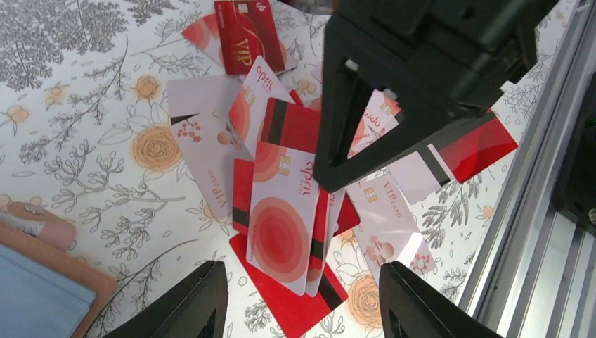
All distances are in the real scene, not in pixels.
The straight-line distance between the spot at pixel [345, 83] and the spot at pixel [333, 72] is 9 millimetres.
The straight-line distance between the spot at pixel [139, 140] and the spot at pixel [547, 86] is 421 millimetres.
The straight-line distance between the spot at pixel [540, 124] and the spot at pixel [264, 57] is 294 millimetres.
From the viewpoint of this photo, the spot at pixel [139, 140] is 238 millimetres away.
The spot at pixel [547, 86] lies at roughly 336 millimetres from the camera.
